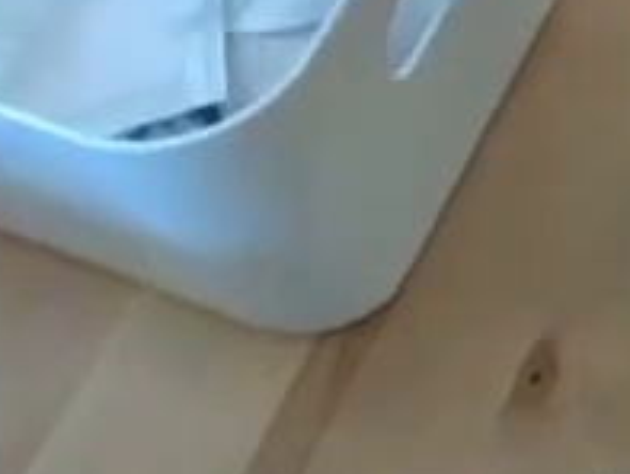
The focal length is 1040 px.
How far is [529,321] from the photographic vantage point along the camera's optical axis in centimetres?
21.3

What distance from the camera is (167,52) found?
0.260m

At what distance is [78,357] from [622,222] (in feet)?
0.397

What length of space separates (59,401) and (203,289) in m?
0.043

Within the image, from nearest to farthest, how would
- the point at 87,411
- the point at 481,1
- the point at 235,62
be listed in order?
the point at 481,1 → the point at 87,411 → the point at 235,62

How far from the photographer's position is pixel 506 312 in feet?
0.709

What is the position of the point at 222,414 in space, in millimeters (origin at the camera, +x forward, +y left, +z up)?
(223, 18, -37)

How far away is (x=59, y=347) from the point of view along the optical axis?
24.3cm

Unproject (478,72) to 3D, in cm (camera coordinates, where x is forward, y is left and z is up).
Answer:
(22.0, -3.4, 3.4)

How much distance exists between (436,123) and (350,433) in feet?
0.212

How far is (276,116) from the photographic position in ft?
0.517

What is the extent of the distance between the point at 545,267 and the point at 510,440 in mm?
40

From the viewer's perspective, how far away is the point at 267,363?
0.742 feet

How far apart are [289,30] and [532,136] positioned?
0.204 ft

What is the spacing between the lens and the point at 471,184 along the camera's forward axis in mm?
234

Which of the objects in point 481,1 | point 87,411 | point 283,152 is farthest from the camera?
point 87,411

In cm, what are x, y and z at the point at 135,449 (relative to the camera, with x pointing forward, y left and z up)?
(22.5, 3.6, -4.4)

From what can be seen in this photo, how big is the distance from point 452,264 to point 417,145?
0.033 metres

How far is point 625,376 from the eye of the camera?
20.1 cm

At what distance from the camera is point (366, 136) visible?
0.182 metres

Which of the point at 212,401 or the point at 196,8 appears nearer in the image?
the point at 212,401

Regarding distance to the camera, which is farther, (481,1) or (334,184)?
(481,1)
